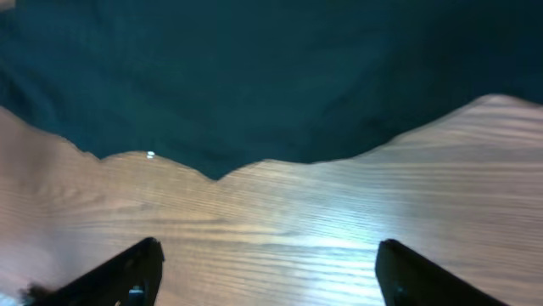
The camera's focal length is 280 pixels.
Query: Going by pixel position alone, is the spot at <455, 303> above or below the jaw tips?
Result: below
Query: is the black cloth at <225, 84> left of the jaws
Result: yes
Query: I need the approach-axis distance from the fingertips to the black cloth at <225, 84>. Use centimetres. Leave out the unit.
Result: 17.3
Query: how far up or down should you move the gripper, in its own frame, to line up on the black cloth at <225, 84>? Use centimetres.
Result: up: 2.4
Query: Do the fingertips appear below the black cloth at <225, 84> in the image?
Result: yes
